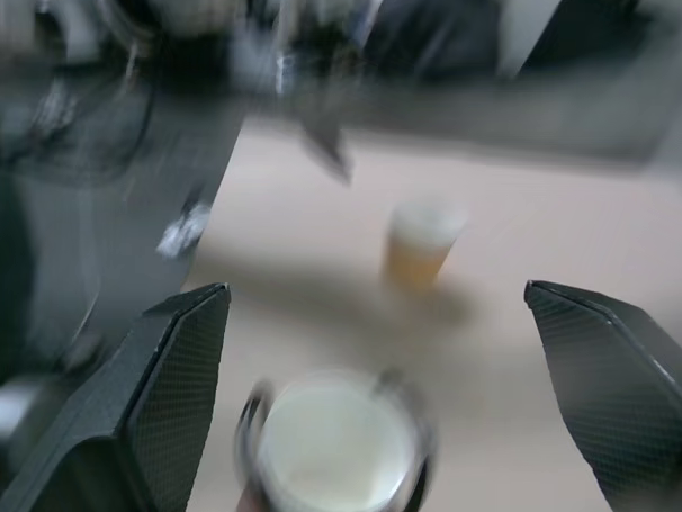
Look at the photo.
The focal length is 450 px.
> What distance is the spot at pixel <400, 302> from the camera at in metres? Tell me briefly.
I'd say 0.428 meters.
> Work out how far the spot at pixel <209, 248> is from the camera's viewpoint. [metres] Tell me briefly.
Roughly 0.461 meters.
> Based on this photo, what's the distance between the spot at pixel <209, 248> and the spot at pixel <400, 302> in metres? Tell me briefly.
Just about 0.203 meters.
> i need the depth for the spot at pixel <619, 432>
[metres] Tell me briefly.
Looks like 0.072 meters.
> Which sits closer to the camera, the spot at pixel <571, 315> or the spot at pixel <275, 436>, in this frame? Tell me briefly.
Should be the spot at pixel <571, 315>.
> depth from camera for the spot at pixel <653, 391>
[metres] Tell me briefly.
The depth is 0.065 meters.
